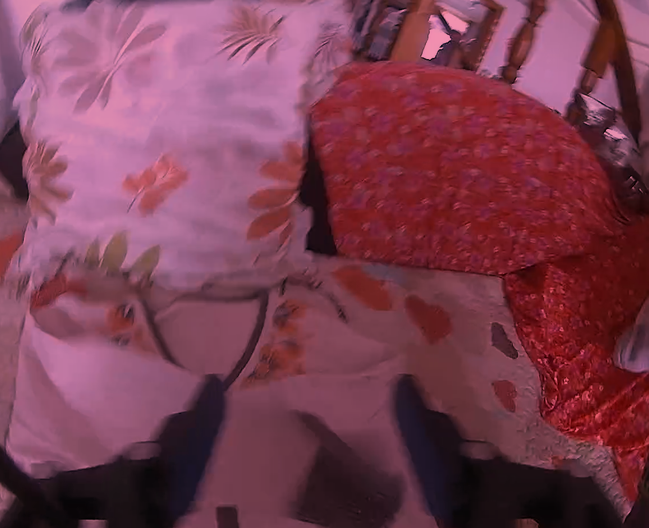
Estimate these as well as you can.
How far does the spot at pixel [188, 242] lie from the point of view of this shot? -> Roughly 40.6 centimeters.
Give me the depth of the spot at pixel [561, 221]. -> I'd estimate 59.1 centimeters.
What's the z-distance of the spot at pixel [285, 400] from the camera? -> The depth is 35.1 centimeters.
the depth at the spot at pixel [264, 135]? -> It's roughly 39.0 centimeters from the lens.
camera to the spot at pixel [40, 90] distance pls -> Maybe 31.0 centimeters.
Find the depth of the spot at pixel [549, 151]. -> Maybe 51.2 centimeters.
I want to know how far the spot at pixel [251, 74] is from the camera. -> Around 36.0 centimeters.
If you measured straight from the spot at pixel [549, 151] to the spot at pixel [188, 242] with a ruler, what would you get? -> About 60.0 centimeters.
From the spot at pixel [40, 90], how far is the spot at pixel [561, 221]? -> 90.2 centimeters or so.
